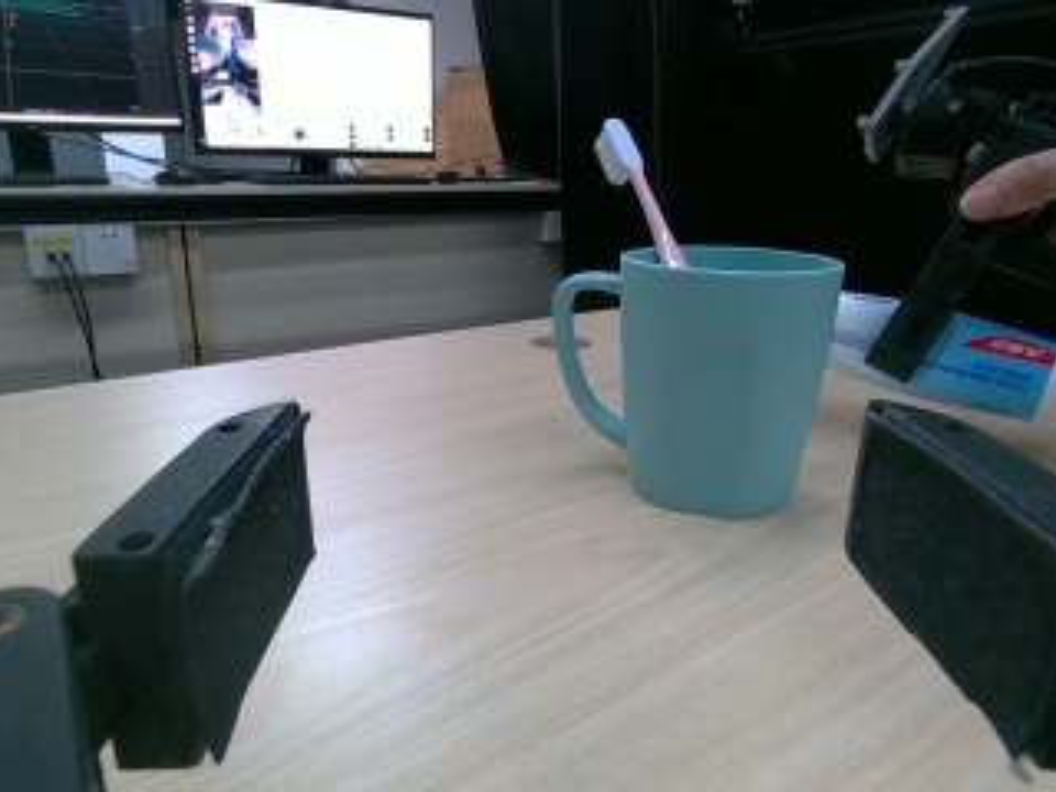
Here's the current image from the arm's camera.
Operator: Which one is farther, camera-wise: the tube or the mug?
Robot: The tube.
Operator: Does a 3 inches opening suffice to grasp the mug across its width? Yes or no?
Robot: No.
Operator: Range to the toothbrush? A rough figure will do.
Robot: About 13 inches.
